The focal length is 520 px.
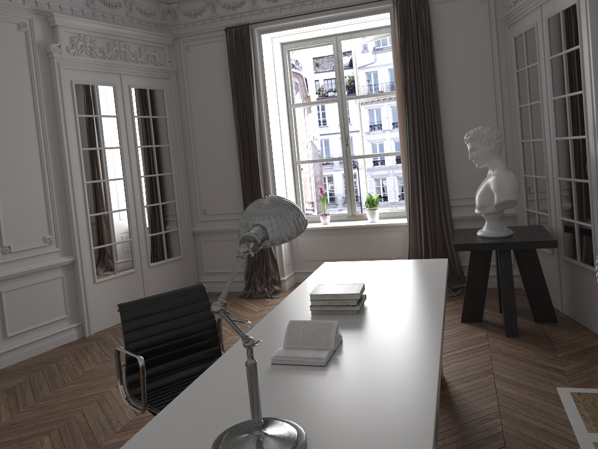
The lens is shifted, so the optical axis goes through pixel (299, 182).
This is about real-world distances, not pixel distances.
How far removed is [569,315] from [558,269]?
0.39 meters

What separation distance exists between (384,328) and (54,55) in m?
4.17

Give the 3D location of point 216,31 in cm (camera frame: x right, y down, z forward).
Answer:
(-97, -179, 613)

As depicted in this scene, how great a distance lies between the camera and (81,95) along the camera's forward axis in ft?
17.0

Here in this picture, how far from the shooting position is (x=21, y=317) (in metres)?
4.60

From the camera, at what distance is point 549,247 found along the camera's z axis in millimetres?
3919

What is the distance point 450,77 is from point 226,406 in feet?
14.8

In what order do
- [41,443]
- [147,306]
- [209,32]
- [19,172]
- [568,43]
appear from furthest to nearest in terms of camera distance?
[209,32], [19,172], [568,43], [41,443], [147,306]

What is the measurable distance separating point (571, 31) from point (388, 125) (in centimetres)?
526

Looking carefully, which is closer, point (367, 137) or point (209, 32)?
point (209, 32)

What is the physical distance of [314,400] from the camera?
5.64 feet

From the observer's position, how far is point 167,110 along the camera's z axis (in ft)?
20.0

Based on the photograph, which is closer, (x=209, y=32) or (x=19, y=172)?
(x=19, y=172)

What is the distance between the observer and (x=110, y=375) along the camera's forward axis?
4034 millimetres

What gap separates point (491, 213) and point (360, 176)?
5111mm

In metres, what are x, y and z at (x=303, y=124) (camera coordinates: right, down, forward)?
(0.08, -1.05, 9.43)

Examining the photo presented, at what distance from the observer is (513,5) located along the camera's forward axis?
486cm

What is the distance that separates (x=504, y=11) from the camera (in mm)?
5051

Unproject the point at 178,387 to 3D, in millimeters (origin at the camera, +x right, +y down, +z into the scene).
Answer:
(-570, 972, 2453)

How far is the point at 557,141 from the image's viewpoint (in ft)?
14.0

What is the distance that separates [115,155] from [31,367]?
2181 mm

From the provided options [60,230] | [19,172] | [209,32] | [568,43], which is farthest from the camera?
[209,32]
